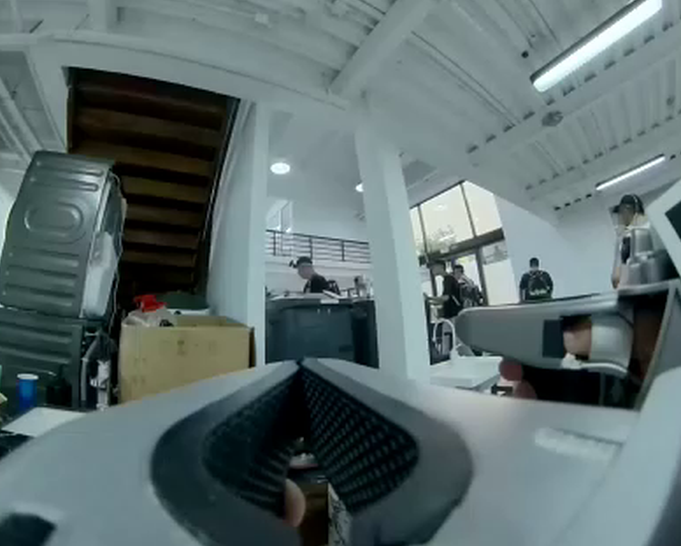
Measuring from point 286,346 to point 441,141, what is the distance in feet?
7.943

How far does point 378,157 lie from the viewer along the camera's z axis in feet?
5.752

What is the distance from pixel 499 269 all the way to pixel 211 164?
6.197 metres

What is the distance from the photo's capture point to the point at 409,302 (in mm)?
1615

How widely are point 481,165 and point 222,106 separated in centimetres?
273.7

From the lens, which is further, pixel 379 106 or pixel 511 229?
pixel 511 229

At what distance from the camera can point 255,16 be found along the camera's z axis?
103.8cm

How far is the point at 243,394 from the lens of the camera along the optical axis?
0.084m

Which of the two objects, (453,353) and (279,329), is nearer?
(279,329)

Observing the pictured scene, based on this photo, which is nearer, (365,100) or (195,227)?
(365,100)

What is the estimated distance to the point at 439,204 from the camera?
22.455 feet

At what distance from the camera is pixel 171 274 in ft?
8.131

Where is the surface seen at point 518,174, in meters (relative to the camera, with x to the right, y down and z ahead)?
(2.519, -1.269, 3.297)

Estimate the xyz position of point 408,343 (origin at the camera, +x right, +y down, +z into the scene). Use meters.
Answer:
(0.394, 0.408, 1.554)

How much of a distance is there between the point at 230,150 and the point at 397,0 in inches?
68.33

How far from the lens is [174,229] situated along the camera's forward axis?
220.5 cm

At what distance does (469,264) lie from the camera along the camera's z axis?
20.996 feet
